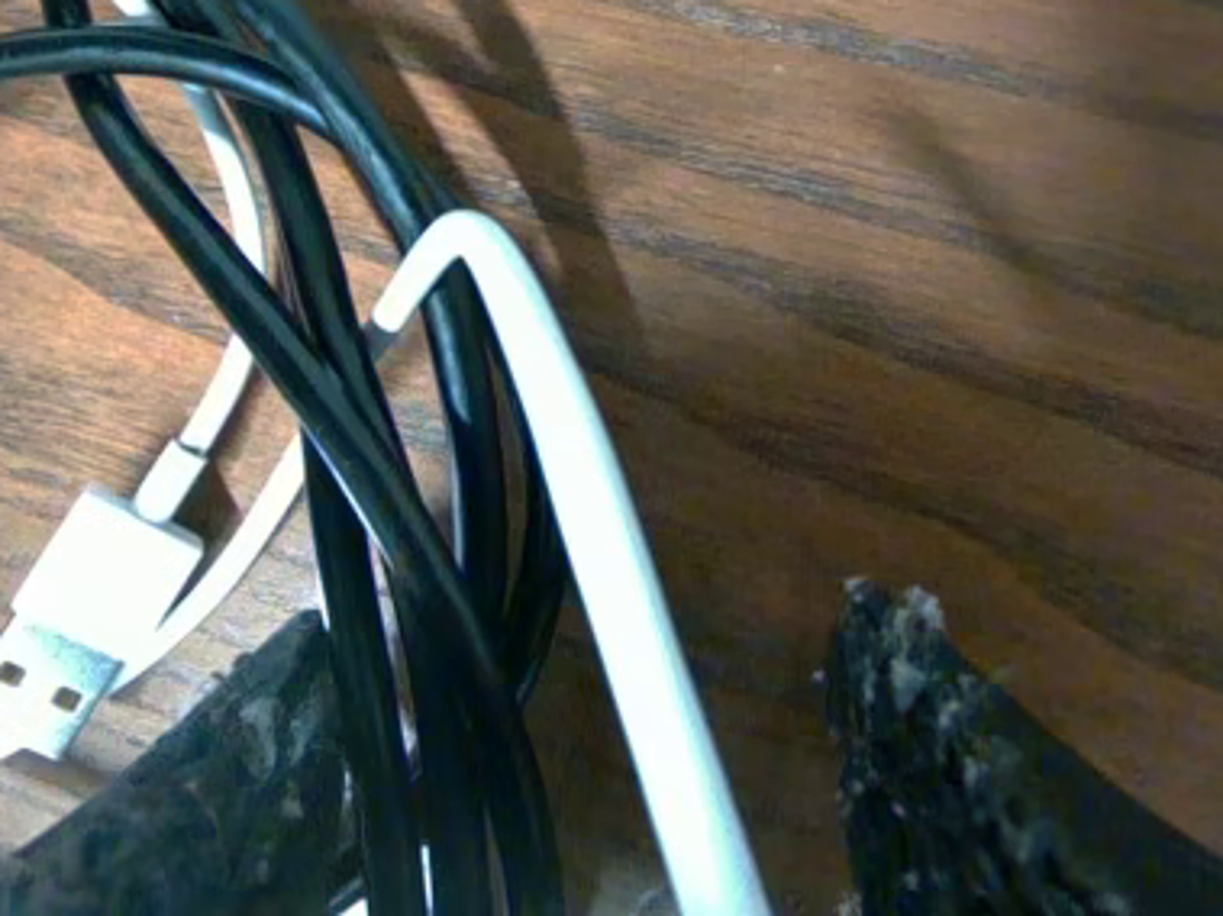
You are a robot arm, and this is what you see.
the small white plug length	1 inch
